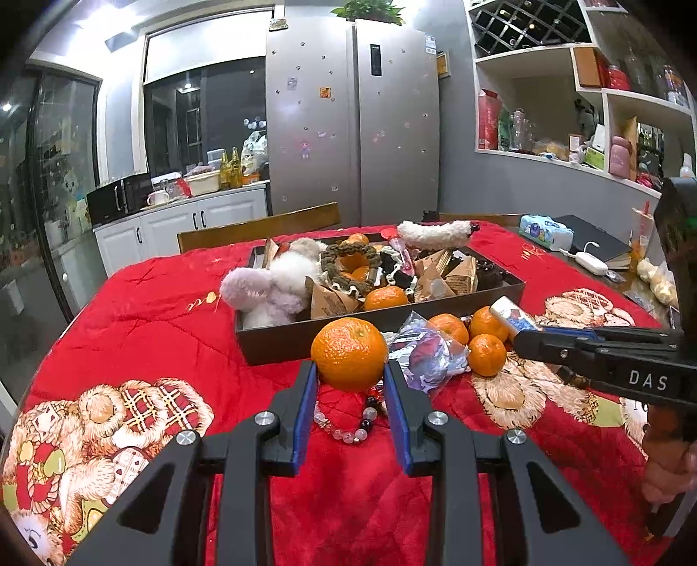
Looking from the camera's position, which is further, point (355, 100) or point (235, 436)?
point (355, 100)

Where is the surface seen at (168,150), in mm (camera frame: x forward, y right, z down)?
(1471, -1401, -1146)

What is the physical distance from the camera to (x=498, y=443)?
0.221ft

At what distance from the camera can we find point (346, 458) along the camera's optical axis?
0.488ft

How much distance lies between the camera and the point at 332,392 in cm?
20.0

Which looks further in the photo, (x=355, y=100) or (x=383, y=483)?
(x=355, y=100)

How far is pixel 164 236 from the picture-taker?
140.4cm

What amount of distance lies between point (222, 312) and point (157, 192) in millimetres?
1730

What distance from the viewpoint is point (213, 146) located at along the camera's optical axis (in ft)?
5.096

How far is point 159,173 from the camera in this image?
1.526 metres

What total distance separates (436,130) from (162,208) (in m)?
1.699

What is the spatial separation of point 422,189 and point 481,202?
33.9cm

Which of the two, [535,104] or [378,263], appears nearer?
[378,263]

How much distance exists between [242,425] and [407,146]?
1424 mm

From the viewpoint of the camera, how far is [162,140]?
4.651 ft

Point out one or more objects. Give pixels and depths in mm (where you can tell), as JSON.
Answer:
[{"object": "orange mandarin", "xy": [349, 352], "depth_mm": 114}, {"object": "tissue pack", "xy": [547, 230], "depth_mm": 516}, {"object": "pale bead bracelet", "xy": [353, 425]}, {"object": "box", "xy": [510, 314], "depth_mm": 160}, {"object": "plastic bag", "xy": [428, 354], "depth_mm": 192}, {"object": "dark tray", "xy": [278, 338], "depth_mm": 214}]

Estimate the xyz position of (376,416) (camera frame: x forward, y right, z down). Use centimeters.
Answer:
(17.6, 1.9, 8.3)

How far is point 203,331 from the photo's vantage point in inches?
10.31
